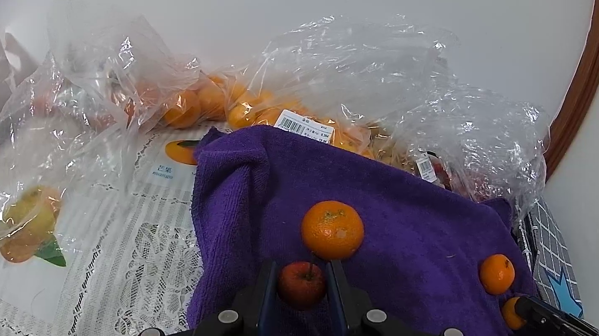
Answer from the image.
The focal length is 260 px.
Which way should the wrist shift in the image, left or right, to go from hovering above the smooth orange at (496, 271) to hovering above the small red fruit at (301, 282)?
left
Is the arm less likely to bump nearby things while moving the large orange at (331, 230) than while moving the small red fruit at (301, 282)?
no
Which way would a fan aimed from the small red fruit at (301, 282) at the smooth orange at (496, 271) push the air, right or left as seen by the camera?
right
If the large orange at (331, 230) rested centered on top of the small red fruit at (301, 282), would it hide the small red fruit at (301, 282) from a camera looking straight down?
yes
